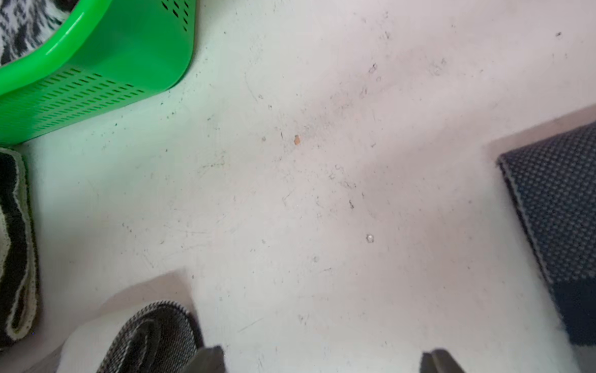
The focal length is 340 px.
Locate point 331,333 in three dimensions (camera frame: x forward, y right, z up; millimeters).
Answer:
(188, 19, -74)

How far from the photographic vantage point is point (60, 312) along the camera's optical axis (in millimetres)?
300

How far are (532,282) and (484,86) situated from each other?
9.6cm

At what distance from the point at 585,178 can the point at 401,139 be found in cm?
8.9

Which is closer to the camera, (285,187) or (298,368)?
(298,368)

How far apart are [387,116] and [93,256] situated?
0.255 metres

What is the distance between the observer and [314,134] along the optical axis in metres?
0.221

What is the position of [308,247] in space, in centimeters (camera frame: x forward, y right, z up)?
(20.6, 0.7, -3.3)

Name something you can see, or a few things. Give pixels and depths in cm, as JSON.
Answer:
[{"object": "bright green basket", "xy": [142, 45], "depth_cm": 24.0}]

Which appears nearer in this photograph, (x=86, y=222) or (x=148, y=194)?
(x=148, y=194)

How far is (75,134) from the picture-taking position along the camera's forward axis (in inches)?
13.85

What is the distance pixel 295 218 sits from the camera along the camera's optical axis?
0.702ft

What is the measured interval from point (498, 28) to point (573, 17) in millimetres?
35

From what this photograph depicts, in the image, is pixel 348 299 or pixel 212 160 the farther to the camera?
pixel 212 160

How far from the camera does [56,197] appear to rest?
1.121 feet

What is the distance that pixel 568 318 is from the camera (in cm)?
12.3

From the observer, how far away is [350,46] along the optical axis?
22.3cm

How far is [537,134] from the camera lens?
158mm
